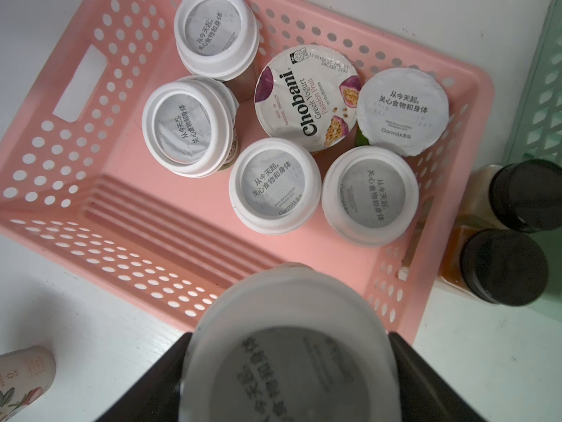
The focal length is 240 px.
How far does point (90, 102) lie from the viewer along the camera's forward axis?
0.225 m

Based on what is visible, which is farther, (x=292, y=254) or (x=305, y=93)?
(x=292, y=254)

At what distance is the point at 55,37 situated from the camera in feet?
0.971

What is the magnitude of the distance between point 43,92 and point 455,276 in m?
0.331

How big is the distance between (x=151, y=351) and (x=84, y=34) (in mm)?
273

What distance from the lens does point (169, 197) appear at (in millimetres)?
259

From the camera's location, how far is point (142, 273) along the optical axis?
0.196 metres

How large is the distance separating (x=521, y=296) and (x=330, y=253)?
0.141 m

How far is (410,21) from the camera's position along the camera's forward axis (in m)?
0.272

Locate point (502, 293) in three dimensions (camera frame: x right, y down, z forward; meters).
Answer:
(0.129, 0.045, 0.134)

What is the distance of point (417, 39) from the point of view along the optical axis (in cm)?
26.8

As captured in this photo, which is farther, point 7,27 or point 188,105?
point 7,27

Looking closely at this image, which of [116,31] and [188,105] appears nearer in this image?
[188,105]

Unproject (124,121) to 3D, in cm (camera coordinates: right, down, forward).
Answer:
(-17.1, -9.2, 26.4)

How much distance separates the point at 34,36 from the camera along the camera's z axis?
11.73 inches

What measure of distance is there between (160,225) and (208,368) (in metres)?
0.219

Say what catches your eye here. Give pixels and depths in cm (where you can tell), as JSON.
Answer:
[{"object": "held yogurt cup", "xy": [293, 368]}, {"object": "pink basket", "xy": [42, 157], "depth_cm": 20.5}]

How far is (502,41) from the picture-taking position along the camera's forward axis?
26.3 cm
